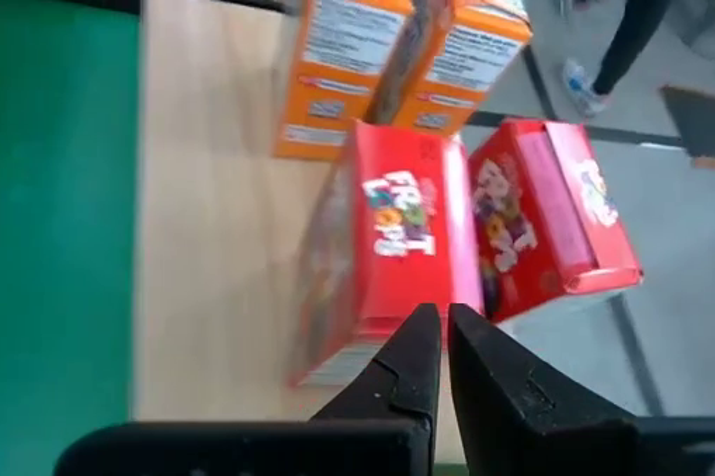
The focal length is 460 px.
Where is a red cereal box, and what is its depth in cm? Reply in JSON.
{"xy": [556, 252], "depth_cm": 16.3}
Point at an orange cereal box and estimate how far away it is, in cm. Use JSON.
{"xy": [342, 32], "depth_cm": 19.0}
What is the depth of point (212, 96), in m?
0.270
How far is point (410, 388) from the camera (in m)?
0.066
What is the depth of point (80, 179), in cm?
26.5
